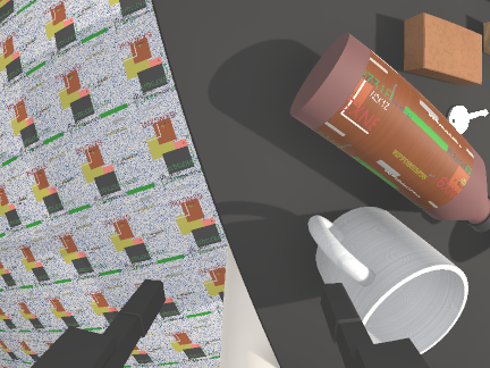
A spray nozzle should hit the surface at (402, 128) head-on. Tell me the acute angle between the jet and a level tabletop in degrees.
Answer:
83 deg
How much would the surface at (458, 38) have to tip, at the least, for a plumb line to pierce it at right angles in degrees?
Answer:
0 deg
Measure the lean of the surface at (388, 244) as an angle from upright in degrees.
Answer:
0 deg
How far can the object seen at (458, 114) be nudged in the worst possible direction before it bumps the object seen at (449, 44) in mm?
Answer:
18 mm
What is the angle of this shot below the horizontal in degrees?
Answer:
74 deg
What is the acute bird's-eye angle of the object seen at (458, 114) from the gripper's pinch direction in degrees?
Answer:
29 deg
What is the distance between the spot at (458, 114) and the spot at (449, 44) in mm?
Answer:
66 mm
